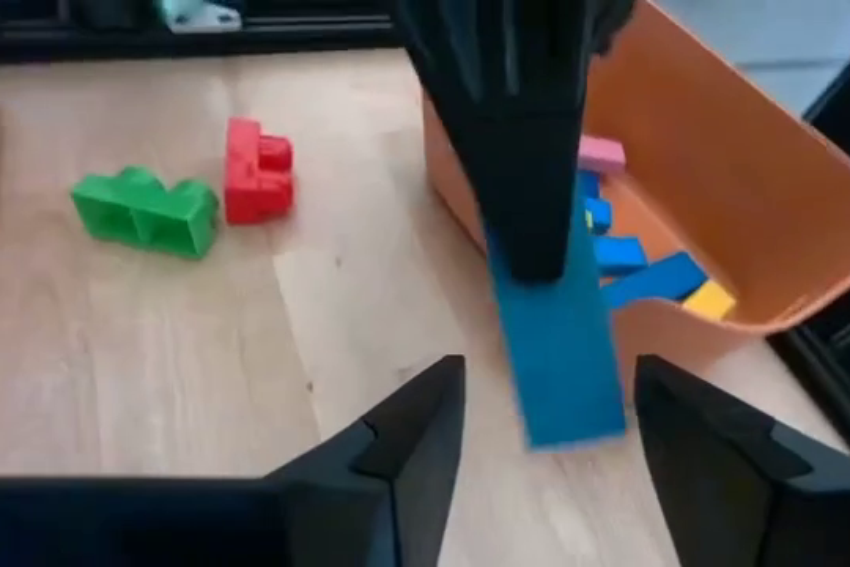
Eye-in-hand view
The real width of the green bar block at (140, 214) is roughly 44 millimeters.
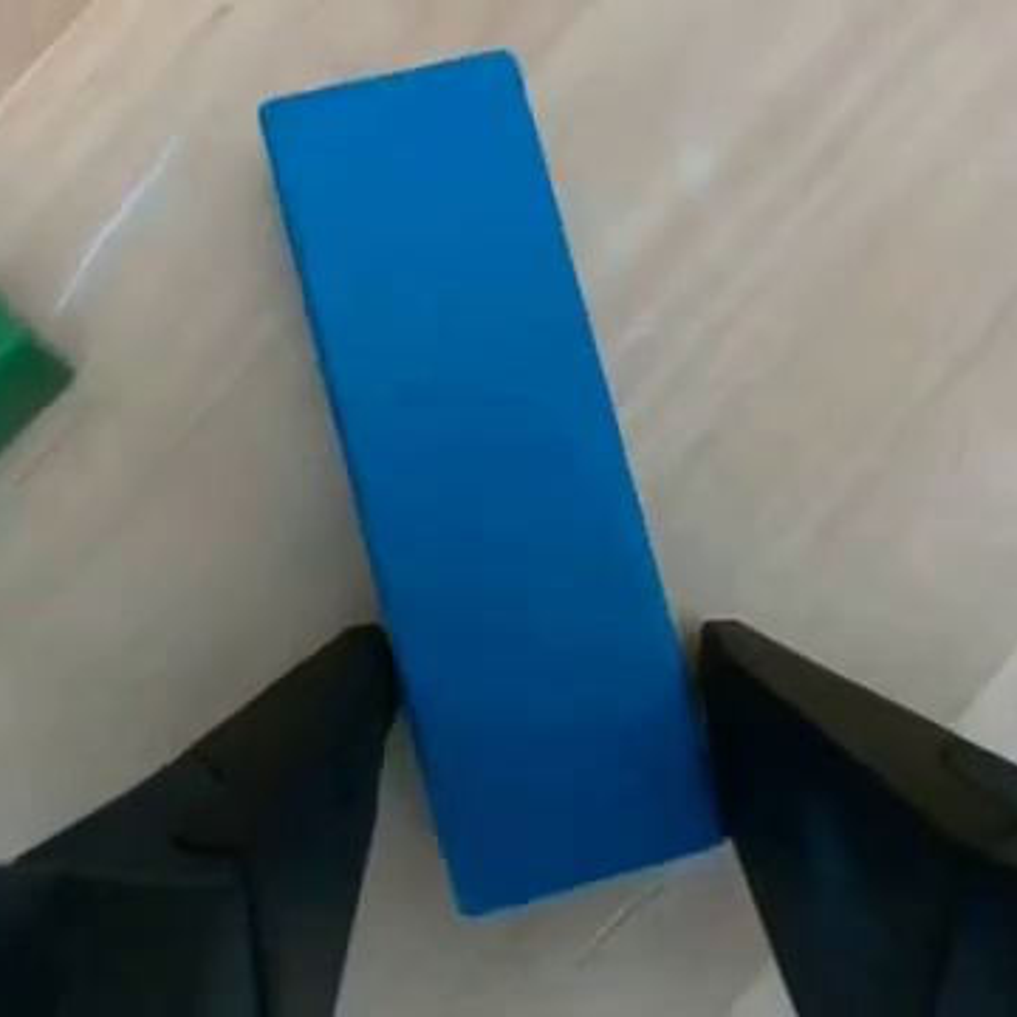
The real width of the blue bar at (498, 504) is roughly 22 millimeters.
